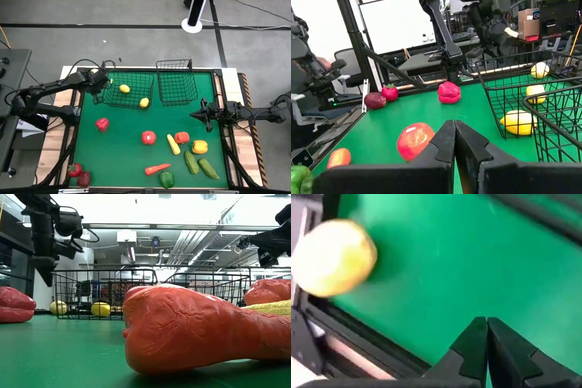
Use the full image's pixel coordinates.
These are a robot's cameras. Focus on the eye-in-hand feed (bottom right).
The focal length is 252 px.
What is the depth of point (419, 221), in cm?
21.6
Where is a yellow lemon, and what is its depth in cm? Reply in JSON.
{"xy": [333, 257], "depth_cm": 20.1}
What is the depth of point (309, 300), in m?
0.27
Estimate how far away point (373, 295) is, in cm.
25.2
